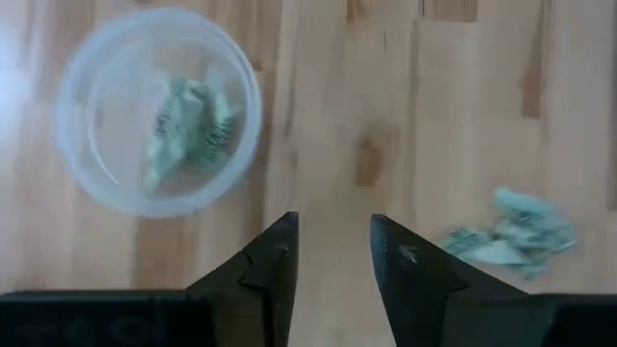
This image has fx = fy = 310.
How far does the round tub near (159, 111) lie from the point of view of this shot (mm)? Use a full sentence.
The distance between the lens and the round tub near (159, 111) is 210 millimeters.
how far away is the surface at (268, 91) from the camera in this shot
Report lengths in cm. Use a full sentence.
The camera sees the surface at (268, 91) at a depth of 21 centimeters.
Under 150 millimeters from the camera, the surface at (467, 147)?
no
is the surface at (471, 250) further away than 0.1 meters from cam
yes
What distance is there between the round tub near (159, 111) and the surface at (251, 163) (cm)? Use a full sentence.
The Euclidean distance from the round tub near (159, 111) to the surface at (251, 163) measures 7 centimeters.
